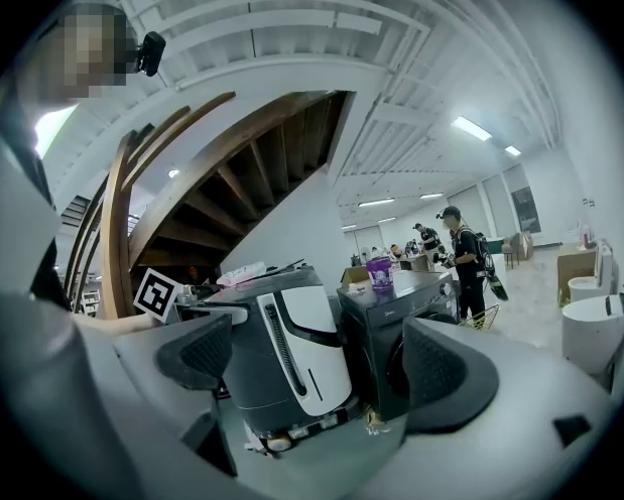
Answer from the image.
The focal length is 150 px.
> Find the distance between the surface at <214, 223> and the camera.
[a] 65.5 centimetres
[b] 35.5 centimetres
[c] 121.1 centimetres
c
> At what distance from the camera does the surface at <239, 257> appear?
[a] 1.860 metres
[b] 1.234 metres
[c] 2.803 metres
a
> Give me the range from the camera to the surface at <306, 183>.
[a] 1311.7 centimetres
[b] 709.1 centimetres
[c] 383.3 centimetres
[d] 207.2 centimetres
d
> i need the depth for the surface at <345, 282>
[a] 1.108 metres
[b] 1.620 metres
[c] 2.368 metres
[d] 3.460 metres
b
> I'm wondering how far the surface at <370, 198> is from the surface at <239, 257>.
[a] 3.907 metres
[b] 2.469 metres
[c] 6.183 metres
a
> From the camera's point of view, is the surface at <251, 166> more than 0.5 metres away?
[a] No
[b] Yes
b
